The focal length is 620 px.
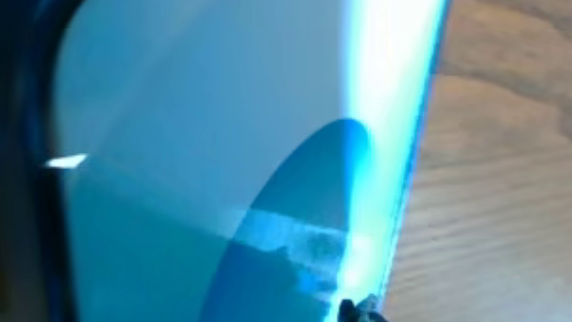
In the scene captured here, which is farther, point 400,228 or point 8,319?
point 400,228

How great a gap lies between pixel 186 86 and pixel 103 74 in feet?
0.036

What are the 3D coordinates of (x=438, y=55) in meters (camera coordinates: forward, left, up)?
(0.112, -0.027, 0.019)

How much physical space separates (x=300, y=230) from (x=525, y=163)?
8.2cm

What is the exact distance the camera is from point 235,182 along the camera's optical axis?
8.2cm

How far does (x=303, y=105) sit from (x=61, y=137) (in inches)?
1.38

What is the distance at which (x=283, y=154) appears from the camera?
8.7 centimetres

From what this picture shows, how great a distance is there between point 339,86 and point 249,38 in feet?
0.065

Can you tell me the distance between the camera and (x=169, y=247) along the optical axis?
0.079m

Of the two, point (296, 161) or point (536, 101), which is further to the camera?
point (536, 101)

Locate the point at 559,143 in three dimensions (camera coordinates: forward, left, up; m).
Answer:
(0.161, -0.068, 0.005)

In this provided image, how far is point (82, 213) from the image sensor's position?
67mm

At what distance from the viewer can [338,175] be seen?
0.097 metres

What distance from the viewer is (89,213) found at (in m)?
0.068

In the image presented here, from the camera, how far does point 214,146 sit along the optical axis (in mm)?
77

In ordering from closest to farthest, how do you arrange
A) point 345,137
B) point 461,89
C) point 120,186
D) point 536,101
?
point 120,186
point 345,137
point 461,89
point 536,101

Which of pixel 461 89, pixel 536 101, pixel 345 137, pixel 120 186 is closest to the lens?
pixel 120 186

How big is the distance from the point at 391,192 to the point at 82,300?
2.27 inches

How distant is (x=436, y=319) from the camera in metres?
0.170

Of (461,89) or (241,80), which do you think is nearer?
(241,80)

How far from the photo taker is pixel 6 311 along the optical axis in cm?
8.4

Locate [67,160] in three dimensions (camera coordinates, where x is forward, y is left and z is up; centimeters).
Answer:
(6.3, 2.3, 0.0)

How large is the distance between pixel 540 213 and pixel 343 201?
0.097 metres
